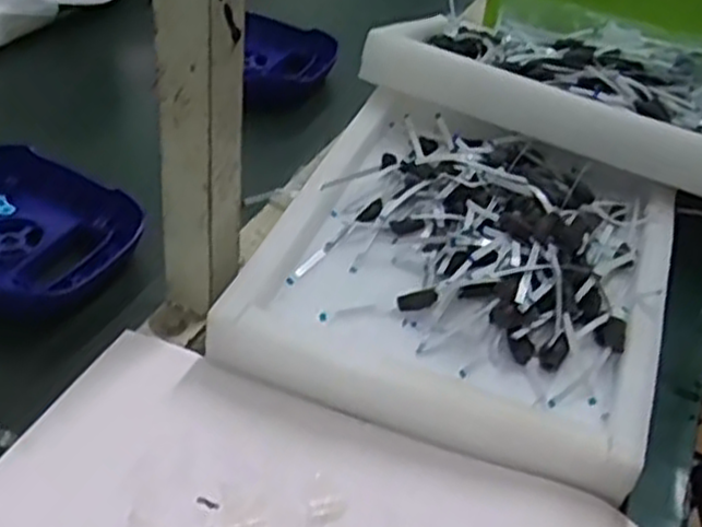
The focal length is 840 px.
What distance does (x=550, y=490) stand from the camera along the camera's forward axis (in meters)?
0.510

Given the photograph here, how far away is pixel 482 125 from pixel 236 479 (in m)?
0.374

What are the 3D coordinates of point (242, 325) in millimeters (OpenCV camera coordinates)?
(-70, 40, 544)

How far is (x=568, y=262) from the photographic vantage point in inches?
23.97

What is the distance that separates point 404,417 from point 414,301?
3.78 inches

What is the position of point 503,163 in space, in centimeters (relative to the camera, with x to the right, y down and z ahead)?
(12.8, -8.3, 69.4)

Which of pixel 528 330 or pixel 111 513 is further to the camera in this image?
pixel 528 330

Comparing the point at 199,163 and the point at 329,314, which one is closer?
the point at 199,163

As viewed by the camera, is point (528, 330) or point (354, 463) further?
point (528, 330)

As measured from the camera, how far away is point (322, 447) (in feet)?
1.748

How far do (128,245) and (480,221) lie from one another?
0.882 ft

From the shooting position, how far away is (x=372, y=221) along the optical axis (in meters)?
0.656

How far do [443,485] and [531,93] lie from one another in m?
0.352

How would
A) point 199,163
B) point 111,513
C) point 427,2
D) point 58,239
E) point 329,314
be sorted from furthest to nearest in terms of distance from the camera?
point 427,2
point 58,239
point 329,314
point 199,163
point 111,513

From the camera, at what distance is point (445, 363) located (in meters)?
0.567

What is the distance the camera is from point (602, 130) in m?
0.715

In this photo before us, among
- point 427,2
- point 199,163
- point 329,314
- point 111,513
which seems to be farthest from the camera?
point 427,2

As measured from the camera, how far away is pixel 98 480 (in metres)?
0.500

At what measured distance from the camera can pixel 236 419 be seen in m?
0.550

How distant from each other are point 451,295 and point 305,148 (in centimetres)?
34.1

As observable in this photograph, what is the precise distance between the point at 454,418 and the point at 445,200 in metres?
0.200

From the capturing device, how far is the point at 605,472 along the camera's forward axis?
1.658 feet

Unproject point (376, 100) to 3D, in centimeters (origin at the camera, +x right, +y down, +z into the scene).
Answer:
(2.3, -14.7, 74.7)
